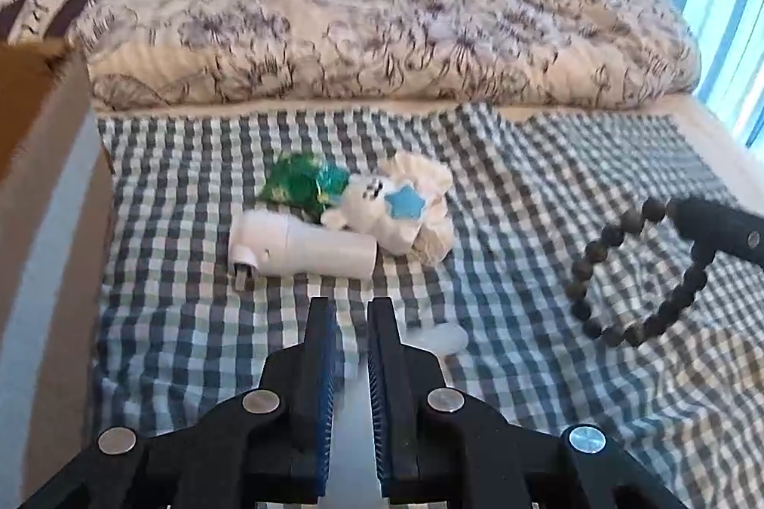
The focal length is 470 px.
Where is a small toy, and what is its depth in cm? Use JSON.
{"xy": [380, 206], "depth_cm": 31.2}
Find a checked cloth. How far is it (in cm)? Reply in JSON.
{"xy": [543, 387], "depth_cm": 26.0}
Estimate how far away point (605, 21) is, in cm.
53.8
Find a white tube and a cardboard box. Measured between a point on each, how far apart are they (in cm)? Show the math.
White tube: at (305, 252), depth ≈ 30.0 cm
Cardboard box: at (10, 206), depth ≈ 14.4 cm
Difference across the image ≈ 10.7 cm
Depth difference = 30.0 - 14.4 = 15.6 cm
Distance = √(difference across the image² + depth difference²) = √(10.7² + 15.6²) = 18.9 cm
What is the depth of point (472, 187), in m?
0.40
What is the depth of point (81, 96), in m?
0.23
